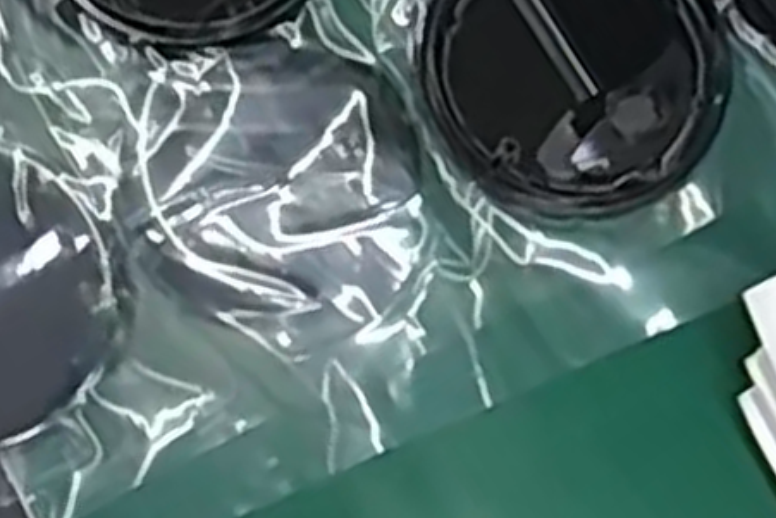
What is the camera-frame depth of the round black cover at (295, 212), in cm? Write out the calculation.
Opposite edges: (281, 37), (281, 346)
Real size parallel to the image plane ≈ 7.7 cm
Size in pixels = 346 − 37 = 309 px
Focal length ≈ 1280 px
Depth = focal length × real size ÷ size in pixels = 1280 × 7.7 ÷ 309 = 31.9 cm
